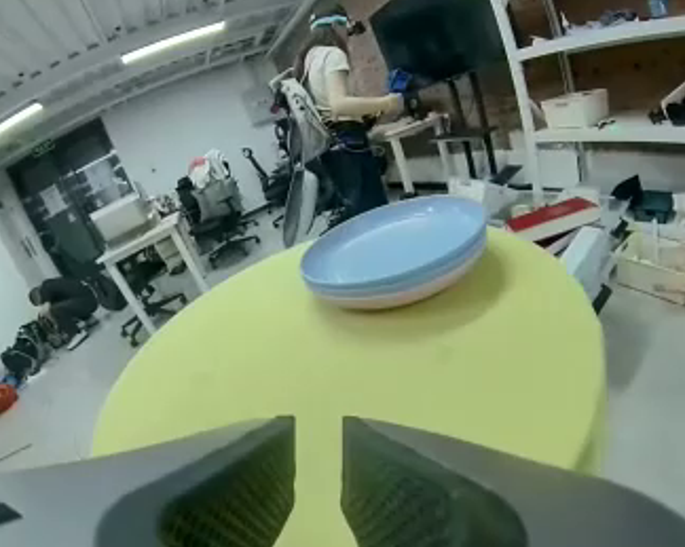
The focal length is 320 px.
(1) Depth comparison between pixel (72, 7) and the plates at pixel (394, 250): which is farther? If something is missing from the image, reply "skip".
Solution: pixel (72, 7)
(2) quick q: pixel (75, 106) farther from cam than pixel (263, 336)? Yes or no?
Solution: yes
